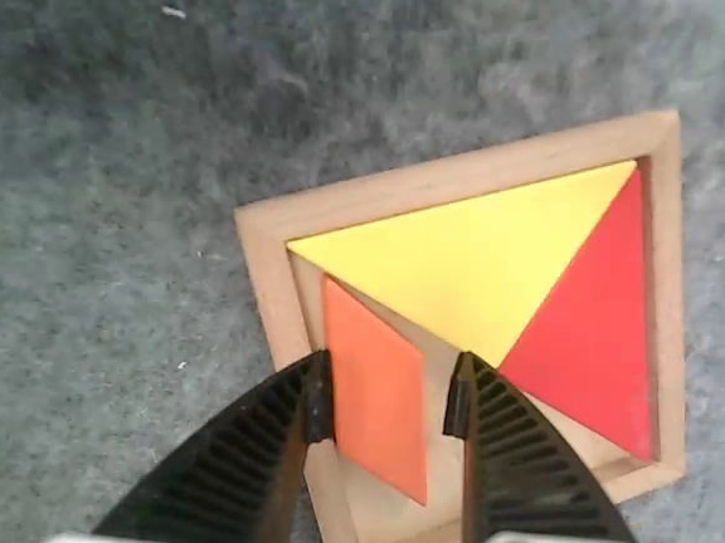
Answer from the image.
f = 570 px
<question>The spot at x=202, y=507 is how far from the camera, in inches? Round it.</question>
<answer>~3 inches</answer>
<question>If I'm looking through this camera, how far away is the spot at x=213, y=128, in inches? Round it.</question>
<answer>~5 inches</answer>
<question>Using depth, how far is the tray near x=471, y=177 from the spot at x=643, y=34, in inches? Round it.</question>
<answer>~3 inches</answer>
<question>I need the actual distance from the spot at x=213, y=128 to the spot at x=175, y=427, not the on-screen one. [inches] Round it.</question>
<answer>~3 inches</answer>
